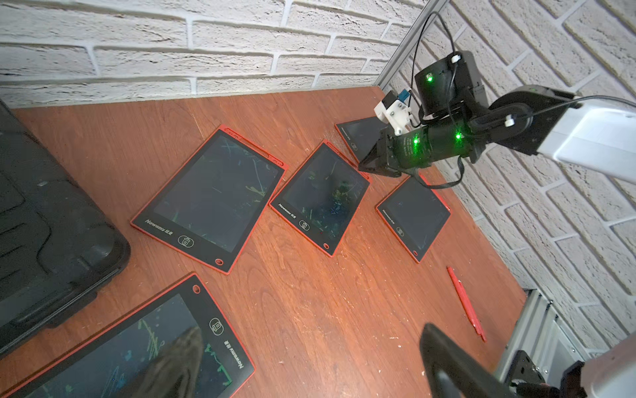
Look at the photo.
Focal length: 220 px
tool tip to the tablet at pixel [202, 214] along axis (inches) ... 9.1
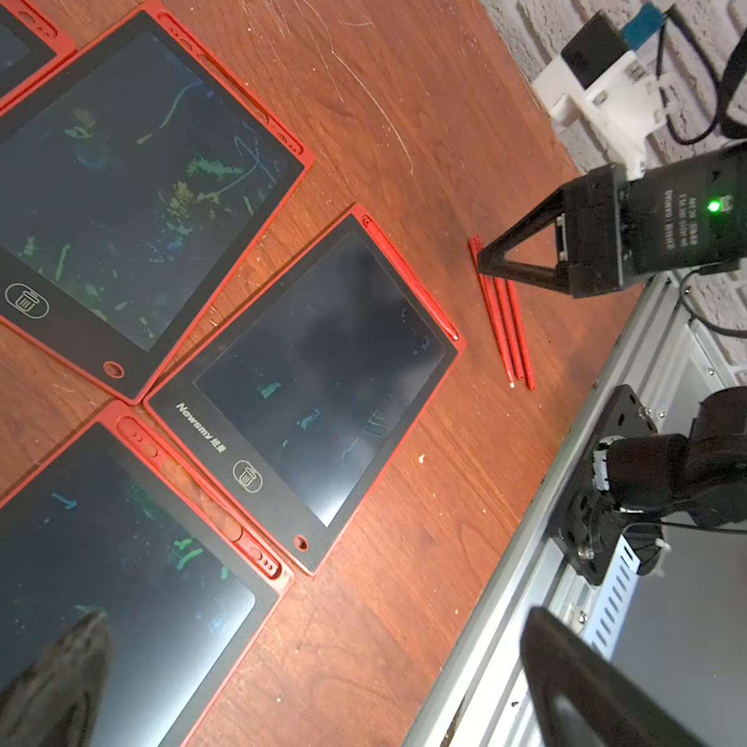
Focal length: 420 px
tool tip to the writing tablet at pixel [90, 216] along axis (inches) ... 7.5
